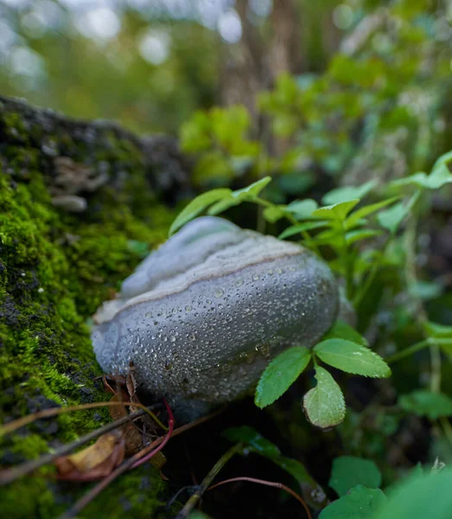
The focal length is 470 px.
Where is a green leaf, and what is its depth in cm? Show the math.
Pixel: (352, 358)
Opposite edges: (315, 346), (390, 371)
Span in the image = sqrt((390 - 315)**2 + (371 - 346)**2) = 79 px
Actual span ~ 3.8 cm
Depth = focal length * actual span / span in the image = 470 * 3.8 / 79 = 22.6 cm
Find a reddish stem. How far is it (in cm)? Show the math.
Pixel: (164, 440)
Opposite edges: (135, 468), (172, 411)
Span in the image = sqrt((172 - 135)**2 + (468 - 411)**2) = 68 px
Actual span ~ 3.4 cm
Depth = focal length * actual span / span in the image = 470 * 3.4 / 68 = 23.5 cm
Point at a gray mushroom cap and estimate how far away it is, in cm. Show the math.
Pixel: (214, 311)
Opposite edges: (95, 353), (330, 272)
Span in the image = sqrt((330 - 95)**2 + (353 - 272)**2) = 249 px
Actual span ~ 13.0 cm
Depth = focal length * actual span / span in the image = 470 * 13.0 / 249 = 24.5 cm
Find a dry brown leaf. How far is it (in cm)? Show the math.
Pixel: (93, 458)
Opposite edges: (59, 477), (124, 444)
Span in the image = sqrt((124 - 59)**2 + (477 - 444)**2) = 73 px
Actual span ~ 3.0 cm
Depth = focal length * actual span / span in the image = 470 * 3.0 / 73 = 19.3 cm
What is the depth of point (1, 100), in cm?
33.4
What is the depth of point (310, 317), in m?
0.259
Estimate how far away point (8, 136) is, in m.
0.325
